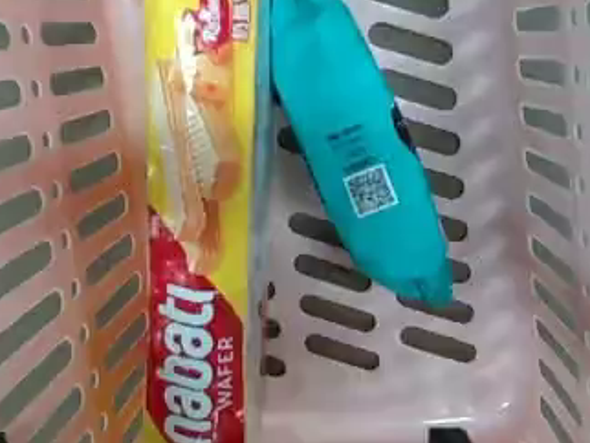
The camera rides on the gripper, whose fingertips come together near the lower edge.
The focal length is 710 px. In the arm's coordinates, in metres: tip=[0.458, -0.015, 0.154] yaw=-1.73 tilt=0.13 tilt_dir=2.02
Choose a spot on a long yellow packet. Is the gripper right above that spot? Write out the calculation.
Long yellow packet: at (198, 330)
Going straight down, the gripper lands at: (262, 317)
Error right in the picture ≈ -0.017 m
Error up in the picture ≈ 0.002 m
Picture right, in the arm's axes = (cos(yaw), sin(yaw)) = (cos(-1.73), sin(-1.73)) = (-0.159, -0.987)
Picture up, in the arm's axes = (-sin(yaw), cos(yaw)) = (0.987, -0.159)
Move = error right × picture right + error up × picture up = -0.017 × (-0.159, -0.987) + 0.002 × (0.987, -0.159) = (0.005, 0.016) m
Target = tip + move = (0.458, -0.015) + (0.005, 0.016) = (0.463, 0.001) m
Length of the move = √(0.005² + 0.016²) = 0.017 m
Lined up (within 0.02 m)? 0.017 < 0.02, so yes
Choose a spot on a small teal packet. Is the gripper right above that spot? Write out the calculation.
Small teal packet: at (349, 162)
Going straight down, the gripper lands at: (262, 317)
Error right in the picture ≈ 0.027 m
Error up in the picture ≈ 0.045 m
Picture right, in the arm's axes = (cos(yaw), sin(yaw)) = (cos(-1.73), sin(-1.73)) = (-0.159, -0.987)
Picture up, in the arm's axes = (-sin(yaw), cos(yaw)) = (0.987, -0.159)
Move = error right × picture right + error up × picture up = 0.027 × (-0.159, -0.987) + 0.045 × (0.987, -0.159) = (0.040, -0.034) m
Target = tip + move = (0.458, -0.015) + (0.040, -0.034) = (0.498, -0.049) m
Length of the move = √(0.040² + (-0.034)²) = 0.052 m
Lined up (within 0.02 m)? 0.052 ≥ 0.02, so no
